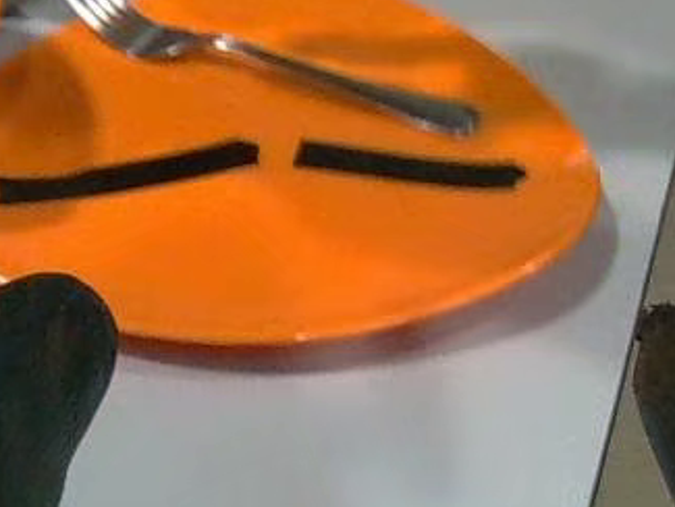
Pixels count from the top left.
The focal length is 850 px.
<question>Depth order question: does the spot at pixel 268,5 come after the spot at pixel 40,244 going away from the camera?
A: No B: Yes</question>
<answer>B</answer>
<question>I want to know how far the spot at pixel 412,372 is from the camera.
A: 351 mm B: 232 mm</question>
<answer>B</answer>
<question>What's the depth of the plate seen at 254,250 in this frame?
A: 258 mm B: 403 mm</question>
<answer>A</answer>
<question>nearer the camera? the spot at pixel 167,404 or the spot at pixel 368,152
A: the spot at pixel 368,152 B: the spot at pixel 167,404</question>
<answer>B</answer>
